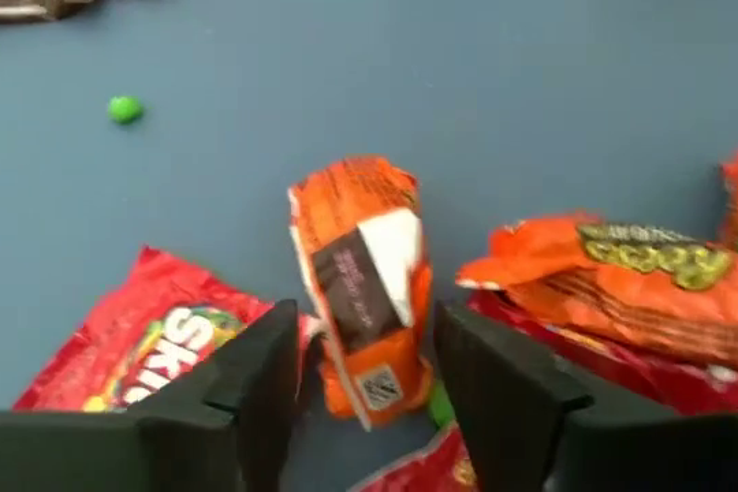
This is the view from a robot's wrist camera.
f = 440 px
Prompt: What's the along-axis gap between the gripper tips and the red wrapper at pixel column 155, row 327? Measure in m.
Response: 0.017

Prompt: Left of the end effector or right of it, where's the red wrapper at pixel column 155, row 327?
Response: left

